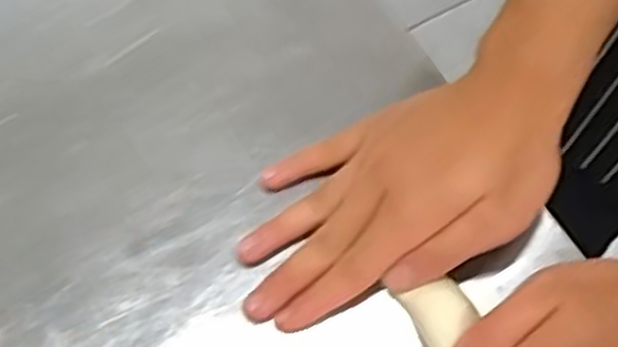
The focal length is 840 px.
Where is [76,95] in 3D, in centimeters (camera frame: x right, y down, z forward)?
(-13.2, -4.4, 48.3)

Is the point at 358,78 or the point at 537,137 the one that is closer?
the point at 537,137

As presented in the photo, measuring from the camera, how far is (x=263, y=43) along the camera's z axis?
0.494 meters

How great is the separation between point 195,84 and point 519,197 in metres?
0.197

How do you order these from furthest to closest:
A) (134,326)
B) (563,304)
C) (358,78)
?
1. (358,78)
2. (134,326)
3. (563,304)

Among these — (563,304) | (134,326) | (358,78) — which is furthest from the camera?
(358,78)

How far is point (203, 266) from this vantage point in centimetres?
44.1

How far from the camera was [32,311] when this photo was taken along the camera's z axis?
1.401 ft

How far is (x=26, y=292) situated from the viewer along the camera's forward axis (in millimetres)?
431

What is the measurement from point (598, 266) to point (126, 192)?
0.247m

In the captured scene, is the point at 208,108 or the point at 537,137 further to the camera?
the point at 208,108

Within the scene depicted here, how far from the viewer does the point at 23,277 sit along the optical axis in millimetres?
434

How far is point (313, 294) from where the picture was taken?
42.1 centimetres

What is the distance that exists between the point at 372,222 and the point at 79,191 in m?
0.160

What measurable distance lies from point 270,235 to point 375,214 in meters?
0.058

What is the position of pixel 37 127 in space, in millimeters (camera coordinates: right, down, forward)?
(-150, -26, 472)

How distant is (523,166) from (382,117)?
8.5cm

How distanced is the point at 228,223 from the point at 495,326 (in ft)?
0.493

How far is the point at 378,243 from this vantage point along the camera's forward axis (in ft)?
1.365

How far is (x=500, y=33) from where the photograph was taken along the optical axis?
0.427 m

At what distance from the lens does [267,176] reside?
453mm

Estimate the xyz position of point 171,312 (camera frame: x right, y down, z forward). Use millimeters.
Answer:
(-70, 71, 430)

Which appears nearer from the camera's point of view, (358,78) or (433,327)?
(433,327)
